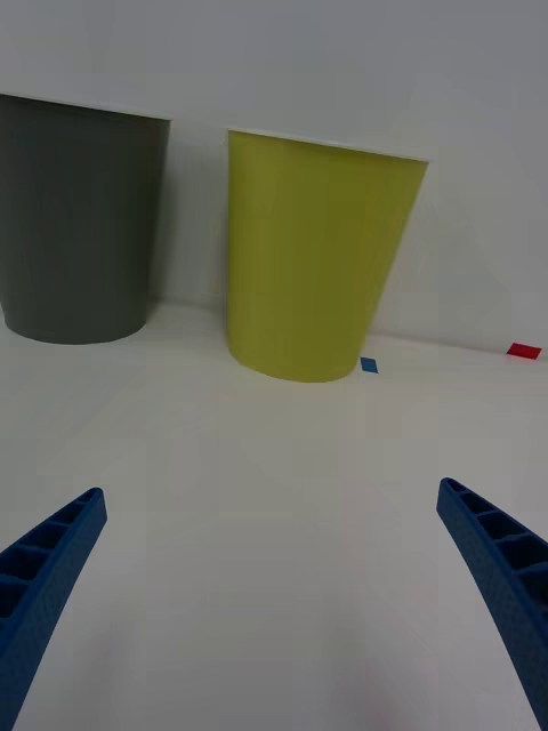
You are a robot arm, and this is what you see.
Can you tell whether the light green bin at (309,256) is broader than 8 centimetres?
yes
Please report the distance between the lens and the light green bin at (309,256). (in centimetres) No need to be exact. Say it as you would aloud.
forty centimetres
Work out how far the light green bin at (309,256) is from the gray bin at (80,216). (in centimetres) No need to be exact. Say it as you would aloud.
twenty-two centimetres
Tell me the distance between the camera and the gray bin at (80,216). (in centimetres) No need to be exact. Say it as you would aloud.
forty-one centimetres
